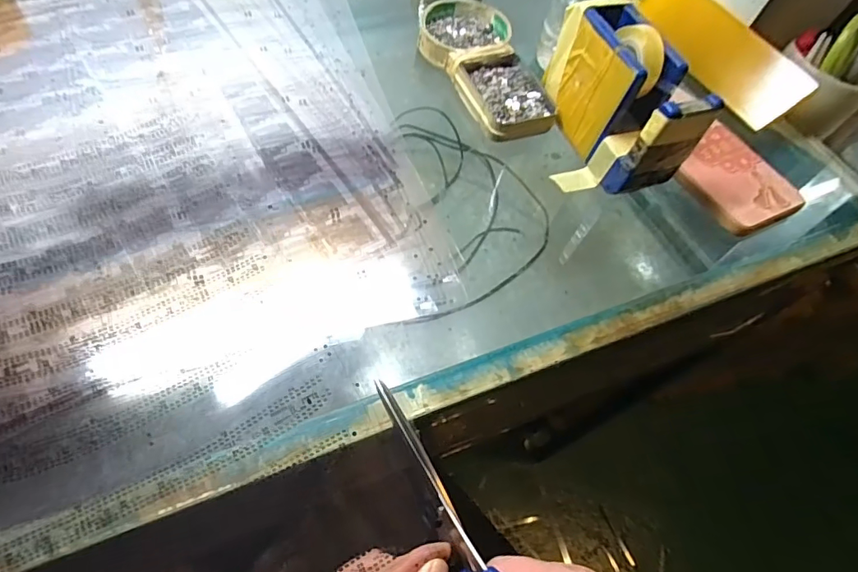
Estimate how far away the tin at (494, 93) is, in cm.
42.6
